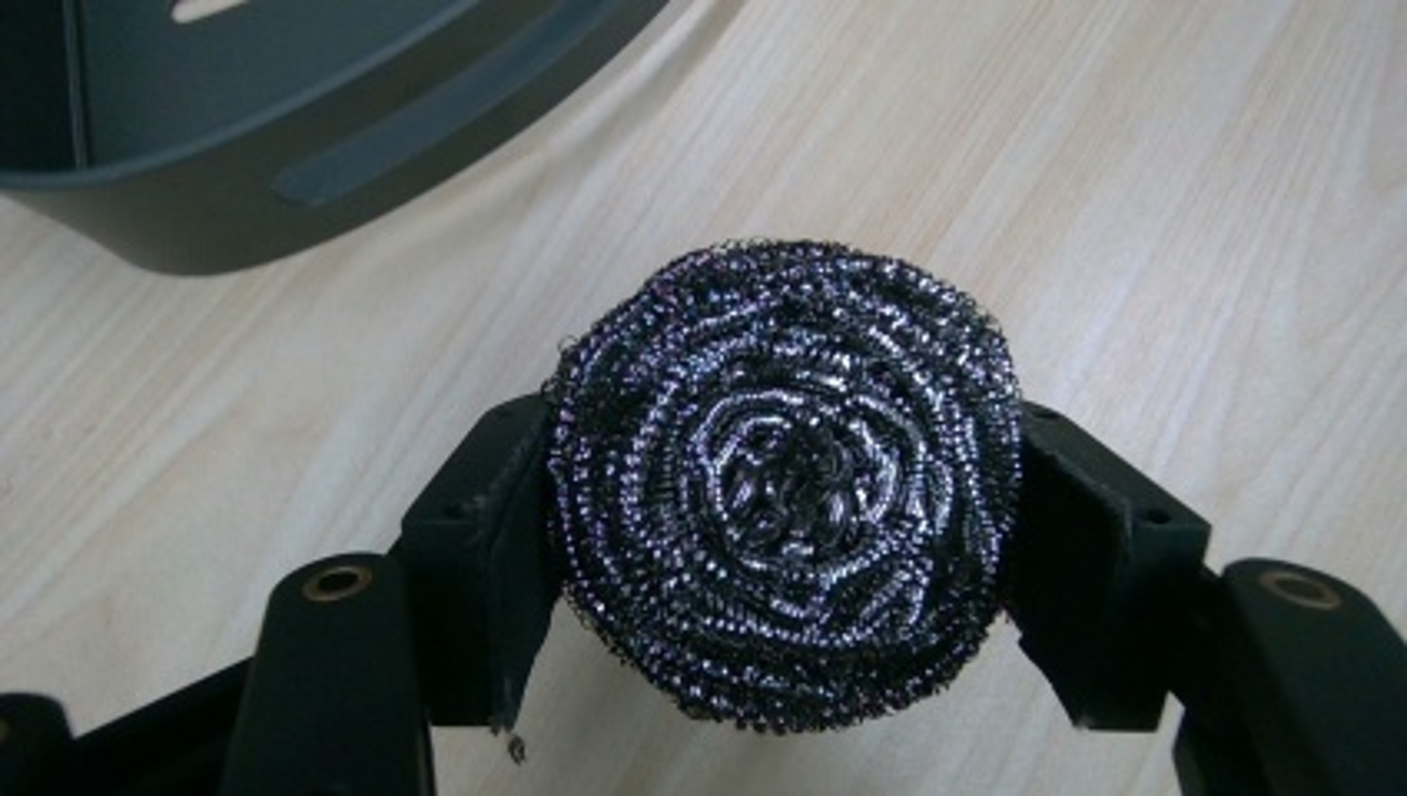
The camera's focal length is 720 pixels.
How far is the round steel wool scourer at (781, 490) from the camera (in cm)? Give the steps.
True size ≈ 5.5 cm
Edges: (781, 243), (781, 731)
Size in the image = 731 − 243 = 488 px
Depth = focal length × true size / size in the image = 720 × 5.5 / 488 = 8.1 cm
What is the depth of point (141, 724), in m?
0.060
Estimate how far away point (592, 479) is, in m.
0.083
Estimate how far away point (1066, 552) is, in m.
0.078
